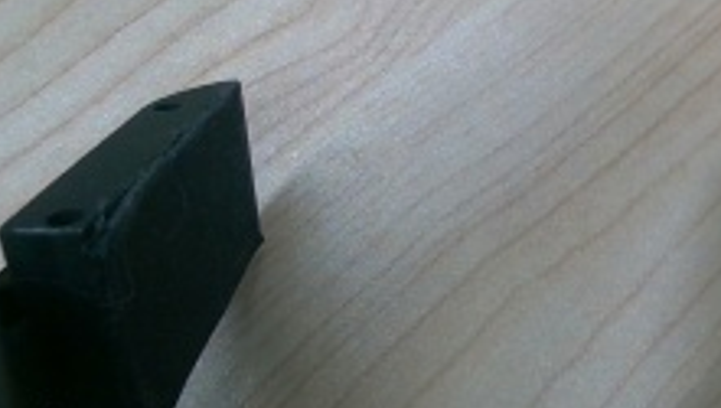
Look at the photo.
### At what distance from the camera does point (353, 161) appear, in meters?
0.109 meters

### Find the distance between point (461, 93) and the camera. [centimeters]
11.0 centimeters

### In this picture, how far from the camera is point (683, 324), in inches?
3.7 inches

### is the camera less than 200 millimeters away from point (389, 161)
yes

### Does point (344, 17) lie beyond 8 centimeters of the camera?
yes

